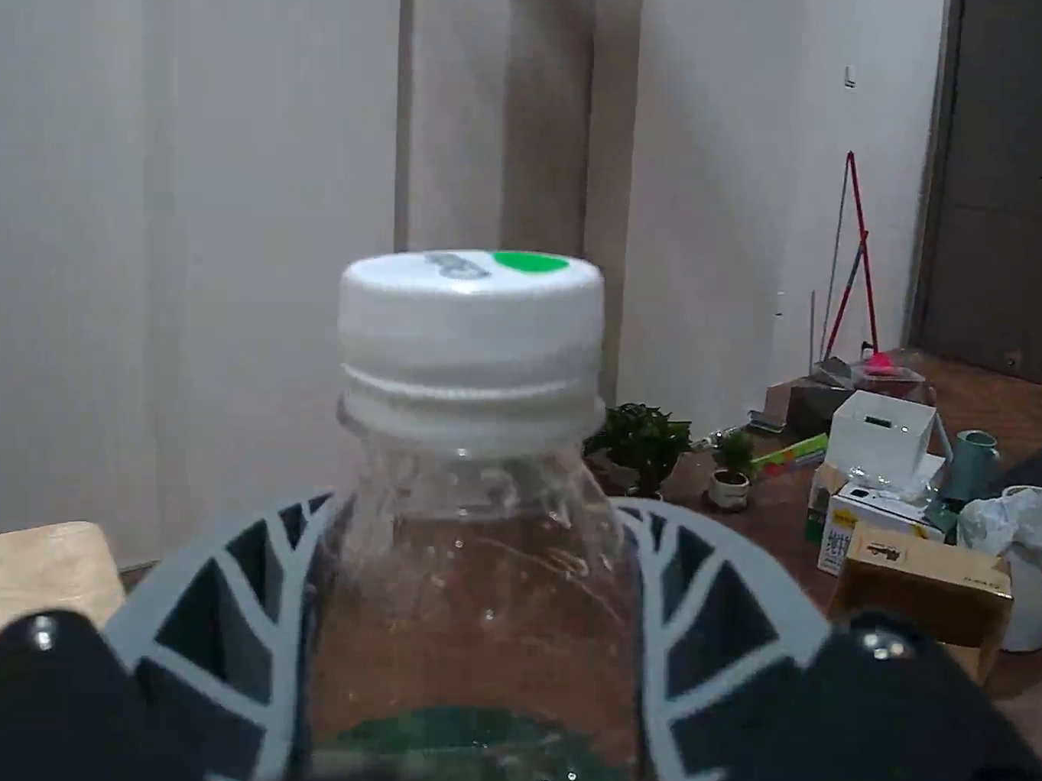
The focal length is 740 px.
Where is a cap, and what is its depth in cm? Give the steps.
Position in the image: (471, 315)
Opposite edges: (337, 351), (603, 356)
Apparent span = √((603 - 337)² + (356 - 351)²) = 266 px
True span ≈ 3.3 cm
Depth = focal length · true span / apparent span = 740 · 3.3 / 266 = 9.2 cm
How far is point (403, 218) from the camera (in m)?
1.95
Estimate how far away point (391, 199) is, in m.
1.69
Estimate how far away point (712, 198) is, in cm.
242.5
